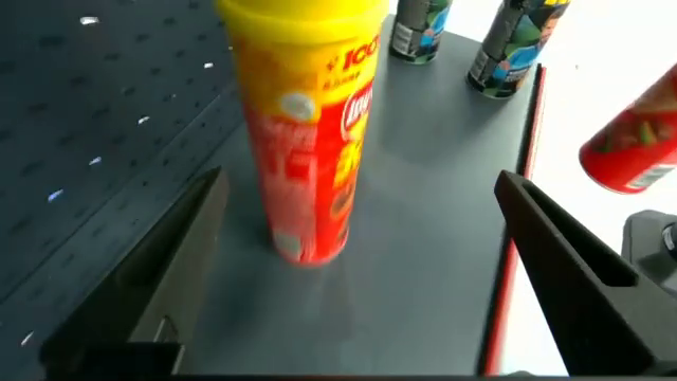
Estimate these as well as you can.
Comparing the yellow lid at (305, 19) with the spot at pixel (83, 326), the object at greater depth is the yellow lid at (305, 19).
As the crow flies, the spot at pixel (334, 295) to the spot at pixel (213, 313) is 0.093 metres.
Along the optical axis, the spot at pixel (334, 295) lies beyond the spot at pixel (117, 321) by 0.204 metres.
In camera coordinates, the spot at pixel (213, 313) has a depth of 0.261 metres.
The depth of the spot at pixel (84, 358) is 0.061 metres.
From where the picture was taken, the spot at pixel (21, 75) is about 0.176 metres away.
